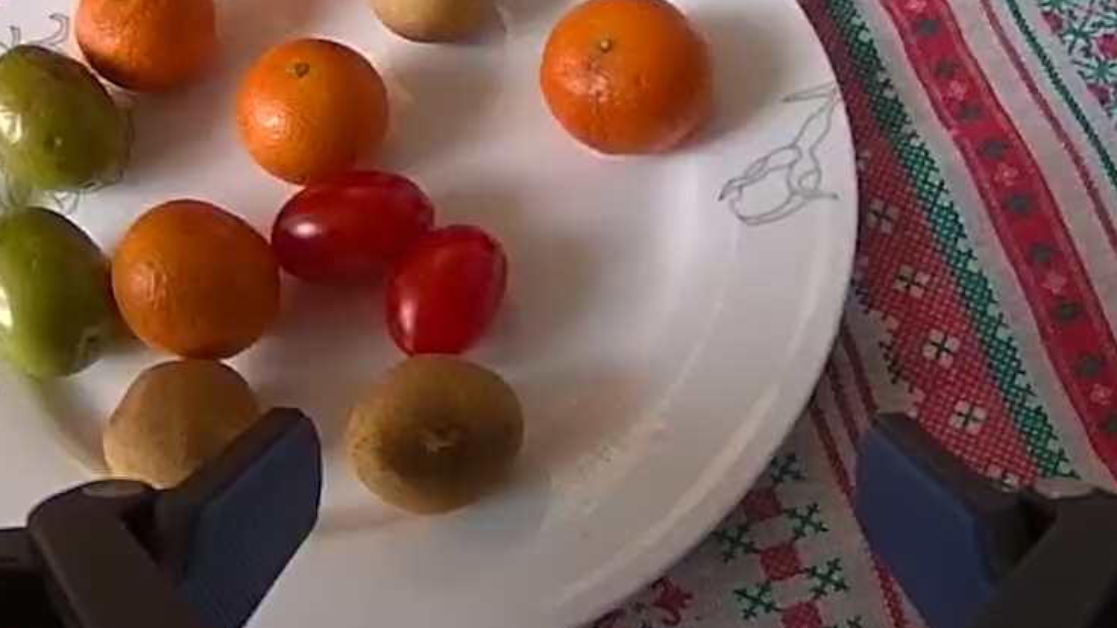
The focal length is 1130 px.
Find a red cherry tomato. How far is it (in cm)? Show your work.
Position in the image: (453, 279)
Opposite edges: (387, 291), (504, 291)
Span in pixels = 504 - 387 = 117 px
True span ≈ 2.1 cm
Depth = focal length × true span / span in pixels = 1130 × 2.1 / 117 = 20.3 cm
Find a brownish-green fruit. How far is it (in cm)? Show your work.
Position in the image: (436, 436)
Opposite edges: (379, 496), (492, 373)
Span in pixels = √((492 - 379)² + (496 - 373)²) = 167 px
True span ≈ 2.7 cm
Depth = focal length × true span / span in pixels = 1130 × 2.7 / 167 = 18.3 cm
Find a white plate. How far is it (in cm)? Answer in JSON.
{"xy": [663, 334], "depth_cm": 20.4}
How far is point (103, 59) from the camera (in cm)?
22.9
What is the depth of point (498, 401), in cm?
17.9
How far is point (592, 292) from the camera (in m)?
0.212
